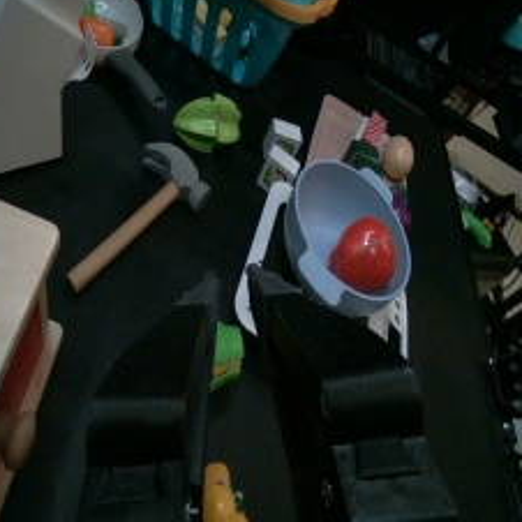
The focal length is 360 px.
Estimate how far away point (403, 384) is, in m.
0.072
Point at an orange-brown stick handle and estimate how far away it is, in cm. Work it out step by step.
Location: (102, 255)
Edges: (72, 283), (174, 186)
Size in the image = sqrt((174 - 72)**2 + (283 - 186)**2) = 141 px
Real size ~ 10.3 cm
Distance = focal length * real size / size in the image = 360 * 10.3 / 141 = 26.3 cm
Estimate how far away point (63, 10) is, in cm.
24.8
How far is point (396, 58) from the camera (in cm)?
58.5
